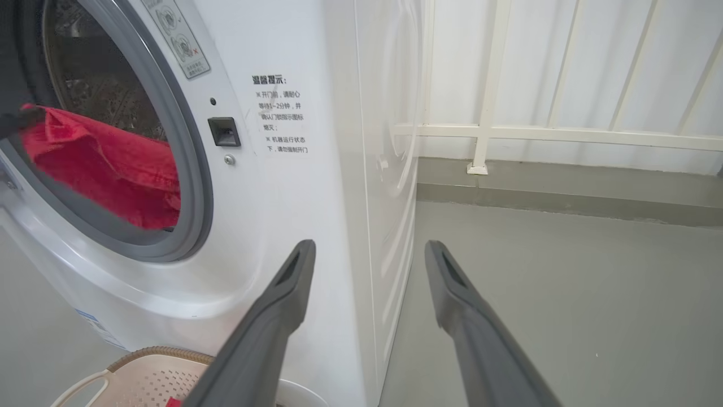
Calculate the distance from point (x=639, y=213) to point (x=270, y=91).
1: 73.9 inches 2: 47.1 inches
2
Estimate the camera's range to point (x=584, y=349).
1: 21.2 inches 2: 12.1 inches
1
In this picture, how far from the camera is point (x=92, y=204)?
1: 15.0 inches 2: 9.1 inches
1
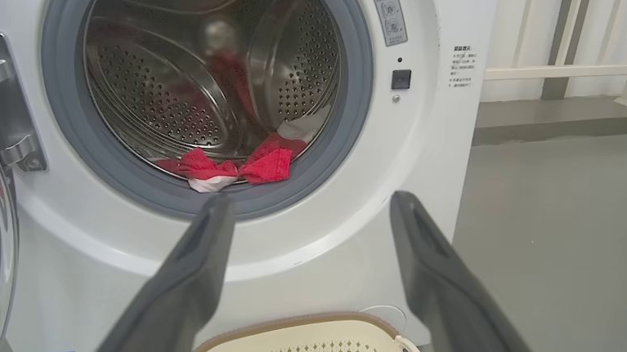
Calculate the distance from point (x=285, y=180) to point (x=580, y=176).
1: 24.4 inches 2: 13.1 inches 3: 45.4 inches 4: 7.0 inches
3
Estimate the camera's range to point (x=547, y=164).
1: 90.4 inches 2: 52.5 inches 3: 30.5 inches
2
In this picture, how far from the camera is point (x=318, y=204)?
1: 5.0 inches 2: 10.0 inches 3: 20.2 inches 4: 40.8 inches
3
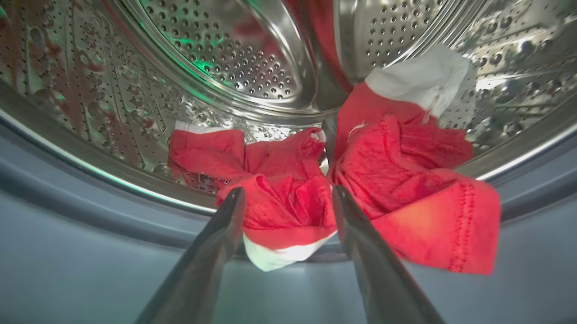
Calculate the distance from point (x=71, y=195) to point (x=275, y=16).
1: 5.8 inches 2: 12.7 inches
2
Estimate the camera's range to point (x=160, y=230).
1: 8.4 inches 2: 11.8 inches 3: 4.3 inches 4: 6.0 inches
4
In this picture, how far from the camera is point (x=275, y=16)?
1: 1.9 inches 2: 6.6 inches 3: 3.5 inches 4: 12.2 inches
4
